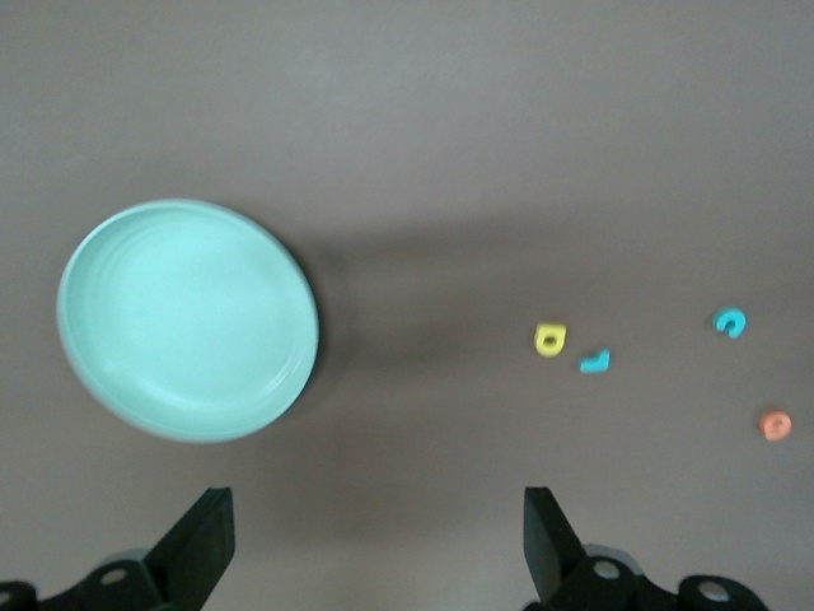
Q1. I'd like to know the width of the plate at (187, 318).
A1. 19.8 cm, roughly.

Q2. Give me the depth of the plate at (187, 318).
A2. Approximately 40.1 cm.

